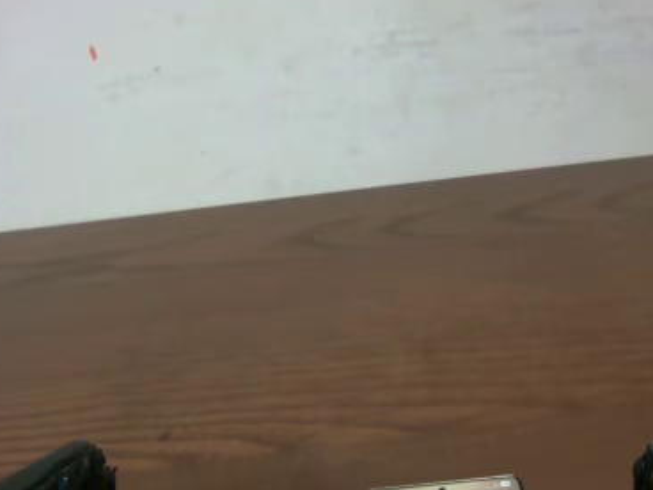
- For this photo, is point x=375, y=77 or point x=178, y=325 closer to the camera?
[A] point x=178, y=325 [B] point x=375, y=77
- [A]
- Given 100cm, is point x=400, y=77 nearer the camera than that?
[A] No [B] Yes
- [B]
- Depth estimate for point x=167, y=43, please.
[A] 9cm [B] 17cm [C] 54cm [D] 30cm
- [C]
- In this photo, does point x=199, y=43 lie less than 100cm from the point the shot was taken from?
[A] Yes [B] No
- [A]
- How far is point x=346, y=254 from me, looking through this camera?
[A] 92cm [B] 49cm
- [B]
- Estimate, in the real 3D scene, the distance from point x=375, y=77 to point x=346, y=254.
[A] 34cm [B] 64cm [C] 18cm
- [C]
